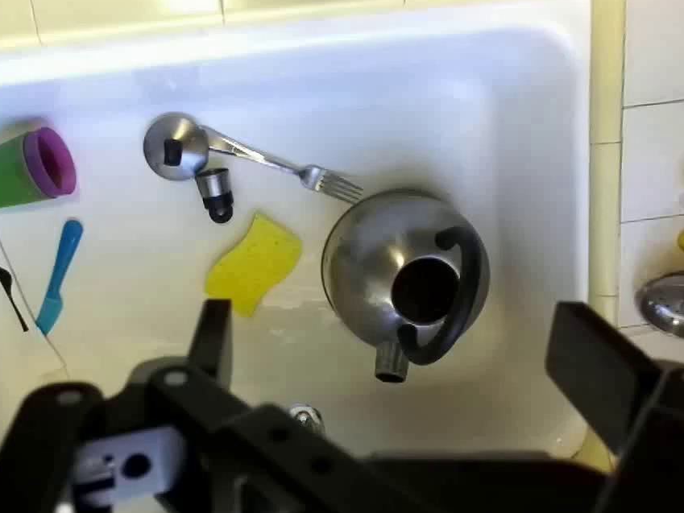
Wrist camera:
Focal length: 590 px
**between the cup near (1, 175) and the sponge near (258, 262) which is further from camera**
the sponge

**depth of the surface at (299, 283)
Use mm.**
around 550mm

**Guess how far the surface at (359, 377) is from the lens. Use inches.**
around 23.2in

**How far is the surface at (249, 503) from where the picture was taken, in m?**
around 0.096m

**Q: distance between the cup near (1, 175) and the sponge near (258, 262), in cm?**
around 22.3cm

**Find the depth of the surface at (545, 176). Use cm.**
around 49.0cm

